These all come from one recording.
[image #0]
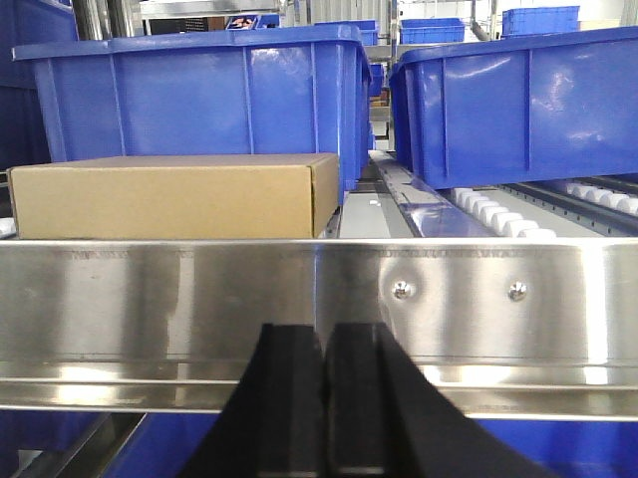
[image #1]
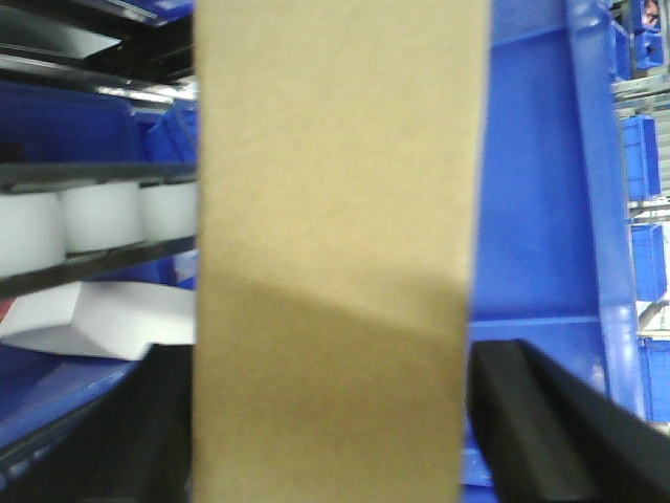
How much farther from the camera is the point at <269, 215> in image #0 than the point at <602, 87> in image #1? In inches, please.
4.0 inches
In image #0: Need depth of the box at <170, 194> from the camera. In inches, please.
13.8 inches
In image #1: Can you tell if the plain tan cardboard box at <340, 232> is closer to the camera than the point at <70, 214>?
yes
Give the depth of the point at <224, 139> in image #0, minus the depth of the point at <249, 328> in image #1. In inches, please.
16.4 inches
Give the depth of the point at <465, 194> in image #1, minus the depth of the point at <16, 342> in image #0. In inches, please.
-7.0 inches
